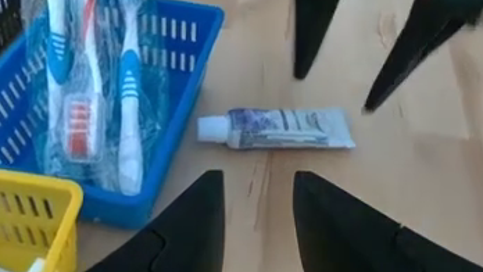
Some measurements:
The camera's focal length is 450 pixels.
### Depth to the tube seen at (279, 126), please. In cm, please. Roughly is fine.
28 cm

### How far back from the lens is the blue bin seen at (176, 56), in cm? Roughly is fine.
32 cm

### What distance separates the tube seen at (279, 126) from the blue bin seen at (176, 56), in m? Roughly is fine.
0.09 m

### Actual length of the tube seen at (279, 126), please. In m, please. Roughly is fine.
0.10 m

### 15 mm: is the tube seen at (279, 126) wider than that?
yes

